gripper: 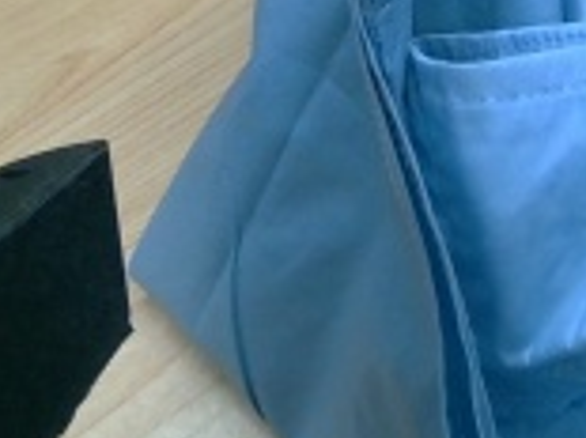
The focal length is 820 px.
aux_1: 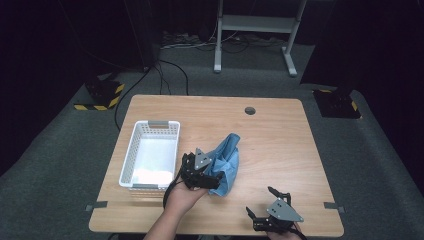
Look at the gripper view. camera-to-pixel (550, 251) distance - 110 mm
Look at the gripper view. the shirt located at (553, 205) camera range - 109 mm
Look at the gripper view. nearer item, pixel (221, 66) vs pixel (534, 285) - Pixel (534, 285)
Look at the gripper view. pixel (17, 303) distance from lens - 78 mm
